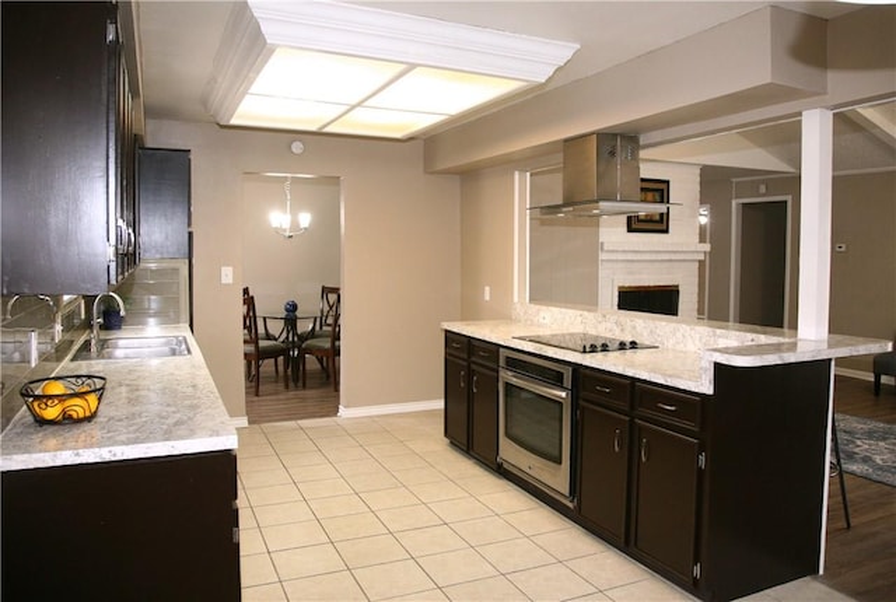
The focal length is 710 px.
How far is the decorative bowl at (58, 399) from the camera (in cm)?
213.3
